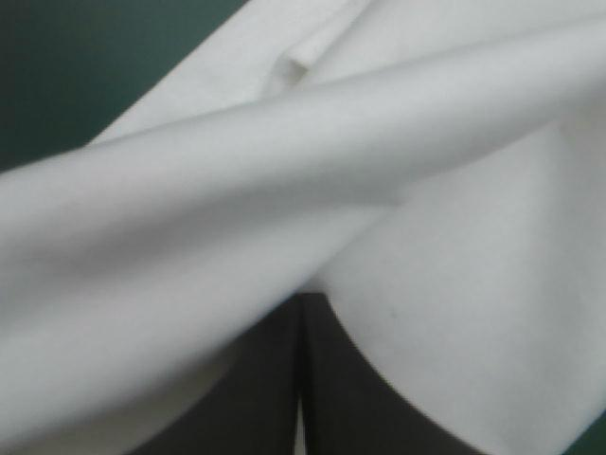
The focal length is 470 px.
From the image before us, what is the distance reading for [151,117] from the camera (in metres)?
0.107

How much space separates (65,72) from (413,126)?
8.1 centimetres

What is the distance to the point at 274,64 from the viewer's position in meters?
0.110

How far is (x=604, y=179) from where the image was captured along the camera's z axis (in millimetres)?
123

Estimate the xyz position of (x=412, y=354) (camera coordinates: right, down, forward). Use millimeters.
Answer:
(30, 39, 123)

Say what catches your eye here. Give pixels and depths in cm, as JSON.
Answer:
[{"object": "T-shirt", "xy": [454, 283], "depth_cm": 12.3}]

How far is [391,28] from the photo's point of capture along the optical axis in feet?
0.365

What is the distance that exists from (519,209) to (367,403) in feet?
0.257

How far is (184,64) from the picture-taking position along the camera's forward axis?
10.9cm

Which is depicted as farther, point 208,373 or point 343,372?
point 208,373

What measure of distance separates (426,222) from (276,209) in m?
0.045

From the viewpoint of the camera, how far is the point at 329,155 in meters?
0.098

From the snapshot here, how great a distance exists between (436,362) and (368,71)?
76 mm

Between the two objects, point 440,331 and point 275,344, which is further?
point 440,331

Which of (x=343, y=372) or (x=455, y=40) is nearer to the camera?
(x=343, y=372)

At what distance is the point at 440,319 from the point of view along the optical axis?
0.404 feet

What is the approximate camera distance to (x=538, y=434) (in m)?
0.129

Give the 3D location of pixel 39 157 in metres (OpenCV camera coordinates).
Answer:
(-0.061, -0.011, 0.112)
